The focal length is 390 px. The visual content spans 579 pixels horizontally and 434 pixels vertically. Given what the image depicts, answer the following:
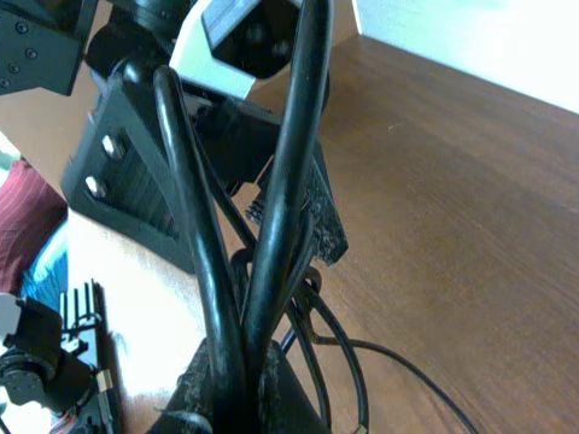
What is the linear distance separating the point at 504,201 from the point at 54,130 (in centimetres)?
82.6

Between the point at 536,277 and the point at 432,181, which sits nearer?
the point at 536,277

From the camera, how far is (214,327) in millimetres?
74

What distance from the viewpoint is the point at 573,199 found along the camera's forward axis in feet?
1.626

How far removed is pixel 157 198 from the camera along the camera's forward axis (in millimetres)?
153

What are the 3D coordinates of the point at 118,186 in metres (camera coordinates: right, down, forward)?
(-0.072, -0.013, 0.157)

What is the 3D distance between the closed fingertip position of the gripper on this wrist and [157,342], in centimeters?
47.8

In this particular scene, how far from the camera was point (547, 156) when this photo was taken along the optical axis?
0.552 metres

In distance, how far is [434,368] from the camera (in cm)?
40.6

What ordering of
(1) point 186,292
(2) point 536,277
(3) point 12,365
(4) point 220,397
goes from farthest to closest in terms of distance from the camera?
(1) point 186,292 > (2) point 536,277 > (3) point 12,365 > (4) point 220,397

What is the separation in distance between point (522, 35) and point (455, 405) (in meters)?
0.524

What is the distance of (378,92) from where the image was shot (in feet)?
2.548

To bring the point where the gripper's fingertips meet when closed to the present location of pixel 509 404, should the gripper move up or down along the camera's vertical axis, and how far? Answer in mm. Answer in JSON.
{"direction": "down", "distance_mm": 133}

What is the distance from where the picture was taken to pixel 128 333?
543 mm

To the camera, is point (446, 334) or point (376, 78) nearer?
point (446, 334)

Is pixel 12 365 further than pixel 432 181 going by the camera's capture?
No

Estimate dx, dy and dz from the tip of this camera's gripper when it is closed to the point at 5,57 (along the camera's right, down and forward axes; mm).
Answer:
(-145, -122, 103)

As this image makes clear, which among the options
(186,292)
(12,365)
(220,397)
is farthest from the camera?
(186,292)

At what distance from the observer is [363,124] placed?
71.6cm

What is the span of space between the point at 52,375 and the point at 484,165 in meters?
0.605

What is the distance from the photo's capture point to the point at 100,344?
0.527 metres

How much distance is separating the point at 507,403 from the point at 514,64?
0.507 metres

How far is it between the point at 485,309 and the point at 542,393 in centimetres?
8.9

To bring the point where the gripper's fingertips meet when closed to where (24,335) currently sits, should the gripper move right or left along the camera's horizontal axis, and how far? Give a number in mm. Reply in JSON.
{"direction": "left", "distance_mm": 264}

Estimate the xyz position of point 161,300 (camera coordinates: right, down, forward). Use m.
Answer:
(-0.192, 0.125, 0.568)

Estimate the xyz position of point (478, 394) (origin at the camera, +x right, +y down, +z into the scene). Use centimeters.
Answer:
(17.3, 16.5, 38.0)

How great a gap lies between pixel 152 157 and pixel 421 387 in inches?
14.37
